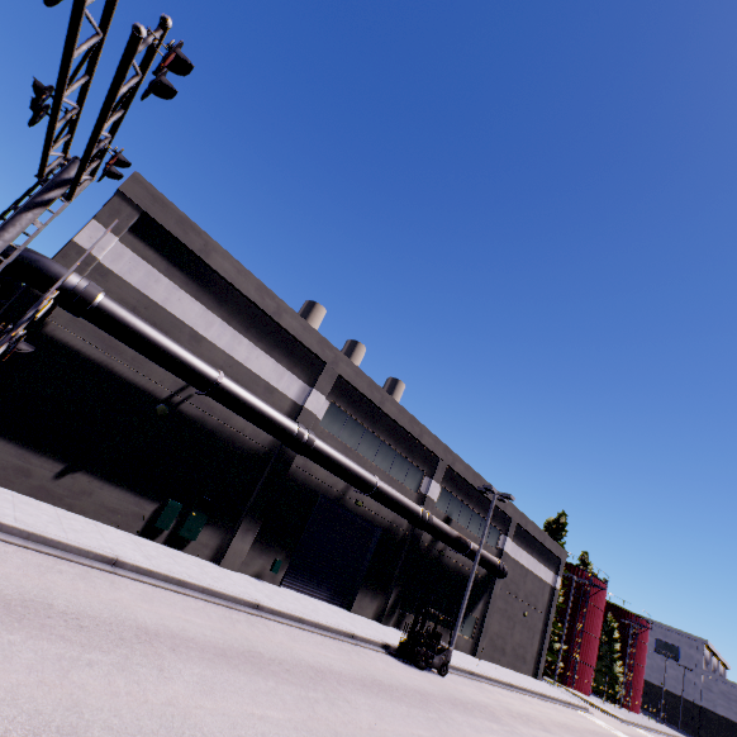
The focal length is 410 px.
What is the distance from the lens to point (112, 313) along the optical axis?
12928 millimetres

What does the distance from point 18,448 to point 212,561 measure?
320 inches

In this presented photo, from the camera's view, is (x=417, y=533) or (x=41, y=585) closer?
(x=41, y=585)

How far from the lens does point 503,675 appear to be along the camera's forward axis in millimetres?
26860

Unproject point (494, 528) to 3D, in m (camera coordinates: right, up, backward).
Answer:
(9.67, -12.33, -31.65)

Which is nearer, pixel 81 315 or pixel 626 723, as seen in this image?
pixel 81 315

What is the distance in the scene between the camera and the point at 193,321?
52.9 feet

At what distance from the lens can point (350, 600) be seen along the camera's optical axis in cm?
2180

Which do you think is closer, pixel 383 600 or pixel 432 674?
pixel 432 674

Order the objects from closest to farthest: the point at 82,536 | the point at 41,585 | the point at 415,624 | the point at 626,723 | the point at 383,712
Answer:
the point at 41,585, the point at 383,712, the point at 82,536, the point at 415,624, the point at 626,723

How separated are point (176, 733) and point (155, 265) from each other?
14167mm

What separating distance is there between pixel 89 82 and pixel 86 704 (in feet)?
36.3

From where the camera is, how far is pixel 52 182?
10993mm

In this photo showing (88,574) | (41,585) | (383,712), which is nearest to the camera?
(41,585)

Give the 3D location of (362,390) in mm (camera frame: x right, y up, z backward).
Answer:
(-325, -1208, -21940)

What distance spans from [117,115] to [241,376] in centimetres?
1071

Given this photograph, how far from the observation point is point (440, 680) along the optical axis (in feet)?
56.9

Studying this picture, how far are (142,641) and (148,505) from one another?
8263mm

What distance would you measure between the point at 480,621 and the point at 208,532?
2299cm

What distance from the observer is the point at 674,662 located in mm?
80129

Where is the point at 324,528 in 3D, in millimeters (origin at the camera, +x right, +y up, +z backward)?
(-2245, -8179, -20845)

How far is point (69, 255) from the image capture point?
1317 centimetres

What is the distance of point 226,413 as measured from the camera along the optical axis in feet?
55.9
